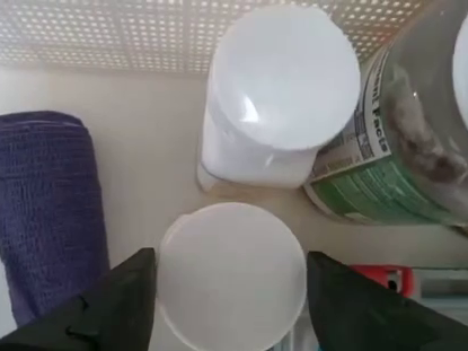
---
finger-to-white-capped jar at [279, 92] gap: 2.0in
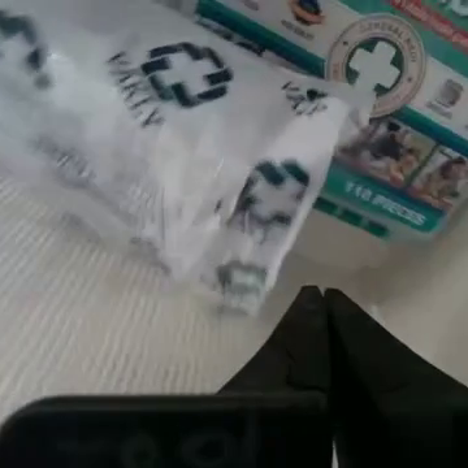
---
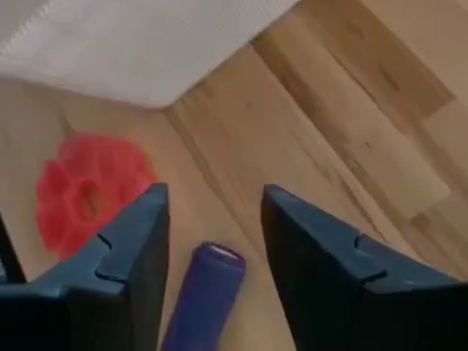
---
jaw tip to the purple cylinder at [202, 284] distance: 8.6in
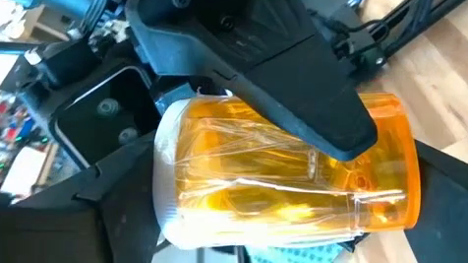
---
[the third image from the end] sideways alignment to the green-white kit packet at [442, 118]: 2.0in right
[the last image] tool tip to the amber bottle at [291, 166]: 0.9in
